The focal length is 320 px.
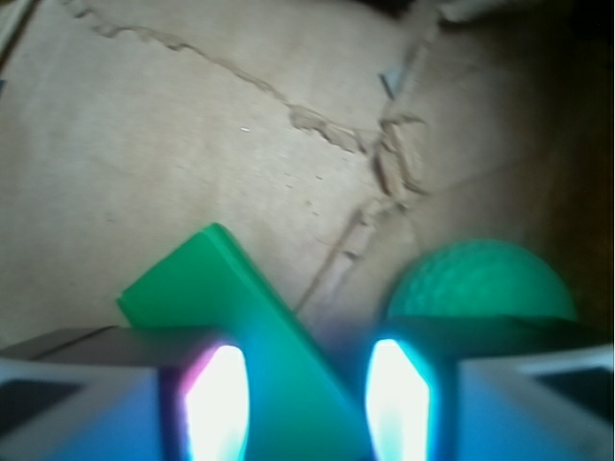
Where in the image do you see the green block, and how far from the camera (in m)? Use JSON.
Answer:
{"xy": [231, 288], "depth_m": 0.070}

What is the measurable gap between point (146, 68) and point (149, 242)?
1.83 inches

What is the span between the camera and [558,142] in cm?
8.9

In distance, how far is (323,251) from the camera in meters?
0.088

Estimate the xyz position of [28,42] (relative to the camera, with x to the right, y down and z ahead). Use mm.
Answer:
(-71, -52, 75)

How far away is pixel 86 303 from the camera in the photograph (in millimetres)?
79

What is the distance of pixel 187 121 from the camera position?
84 millimetres

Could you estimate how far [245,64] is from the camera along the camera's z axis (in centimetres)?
8.6

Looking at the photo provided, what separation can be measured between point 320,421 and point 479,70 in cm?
10.5

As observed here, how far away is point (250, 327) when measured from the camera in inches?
2.79

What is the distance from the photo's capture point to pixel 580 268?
84 mm

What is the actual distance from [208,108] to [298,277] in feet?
0.171

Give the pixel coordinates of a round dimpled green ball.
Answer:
[476,284]

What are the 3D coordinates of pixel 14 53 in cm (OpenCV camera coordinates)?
(-7.4, -4.9, 7.4)

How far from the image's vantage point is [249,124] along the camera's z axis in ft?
0.282

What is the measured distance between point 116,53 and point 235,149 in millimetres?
41
